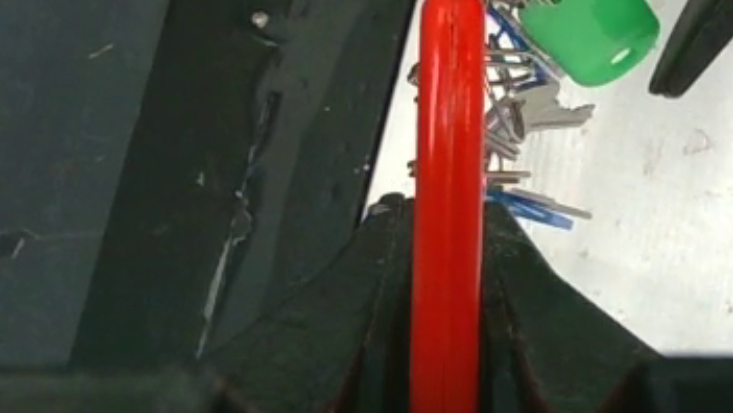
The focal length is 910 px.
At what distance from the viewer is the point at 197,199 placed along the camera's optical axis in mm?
473

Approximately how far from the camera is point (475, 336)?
95 mm

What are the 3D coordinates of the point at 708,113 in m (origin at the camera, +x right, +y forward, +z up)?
(0.154, 0.392, 0.041)

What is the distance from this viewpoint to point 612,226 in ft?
1.32

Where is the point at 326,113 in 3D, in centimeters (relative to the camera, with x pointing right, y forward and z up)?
(-1.9, 45.4, 4.7)

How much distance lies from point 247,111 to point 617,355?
39.7cm

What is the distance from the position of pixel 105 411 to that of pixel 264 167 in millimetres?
431

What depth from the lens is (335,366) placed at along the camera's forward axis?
0.274ft

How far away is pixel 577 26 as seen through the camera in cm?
16.9

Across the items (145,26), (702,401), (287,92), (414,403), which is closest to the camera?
(702,401)

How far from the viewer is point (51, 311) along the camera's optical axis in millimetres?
496

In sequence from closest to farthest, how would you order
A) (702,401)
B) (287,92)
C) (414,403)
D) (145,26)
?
(702,401)
(414,403)
(287,92)
(145,26)

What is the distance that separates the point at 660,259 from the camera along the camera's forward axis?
1.294 feet

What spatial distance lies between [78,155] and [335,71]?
150 mm

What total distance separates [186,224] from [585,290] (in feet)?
0.66

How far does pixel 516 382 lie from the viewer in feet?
0.27

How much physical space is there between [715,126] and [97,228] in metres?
0.31

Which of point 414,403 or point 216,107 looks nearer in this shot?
point 414,403

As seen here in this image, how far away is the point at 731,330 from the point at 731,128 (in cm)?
8.8

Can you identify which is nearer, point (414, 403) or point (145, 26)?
point (414, 403)

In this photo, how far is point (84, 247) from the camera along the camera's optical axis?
492 mm

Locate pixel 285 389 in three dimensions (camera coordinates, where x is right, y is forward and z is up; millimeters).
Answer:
(-6, 78, -15)
